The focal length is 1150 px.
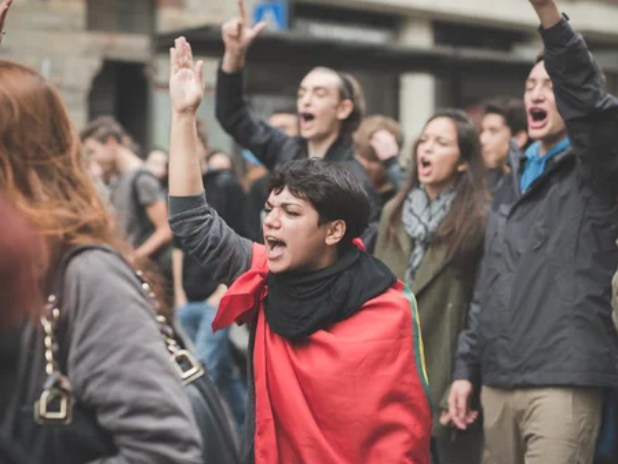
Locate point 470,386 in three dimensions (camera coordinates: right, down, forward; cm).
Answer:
(70, 67, 501)

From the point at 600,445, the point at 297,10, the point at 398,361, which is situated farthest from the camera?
the point at 297,10

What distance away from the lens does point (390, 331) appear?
359 cm

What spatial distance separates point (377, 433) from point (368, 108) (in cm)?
1653

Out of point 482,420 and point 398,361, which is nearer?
point 398,361

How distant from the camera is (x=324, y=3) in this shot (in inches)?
803

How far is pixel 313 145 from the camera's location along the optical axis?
19.1ft

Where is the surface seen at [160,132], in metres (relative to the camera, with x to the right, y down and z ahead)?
(-2.19, -1.46, 16.92)

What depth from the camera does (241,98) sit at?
5.74 m

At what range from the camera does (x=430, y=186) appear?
5558 millimetres

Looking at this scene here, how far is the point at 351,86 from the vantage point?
589cm

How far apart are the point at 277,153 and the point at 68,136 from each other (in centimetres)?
338

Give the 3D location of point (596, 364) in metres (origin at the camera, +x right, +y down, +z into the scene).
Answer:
(1.11, 0.51, 4.46)

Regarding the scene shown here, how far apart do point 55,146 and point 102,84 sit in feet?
50.1

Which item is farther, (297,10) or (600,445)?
(297,10)

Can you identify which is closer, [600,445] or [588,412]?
[588,412]

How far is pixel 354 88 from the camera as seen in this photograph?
19.3 feet

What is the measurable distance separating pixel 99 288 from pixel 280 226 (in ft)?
4.51

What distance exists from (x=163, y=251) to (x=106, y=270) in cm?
592

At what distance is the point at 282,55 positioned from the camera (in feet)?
38.4

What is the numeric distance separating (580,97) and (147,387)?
2.41m

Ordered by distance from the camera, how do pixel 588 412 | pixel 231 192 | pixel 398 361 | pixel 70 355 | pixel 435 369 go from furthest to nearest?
pixel 231 192, pixel 435 369, pixel 588 412, pixel 398 361, pixel 70 355

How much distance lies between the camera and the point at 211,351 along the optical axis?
806 cm
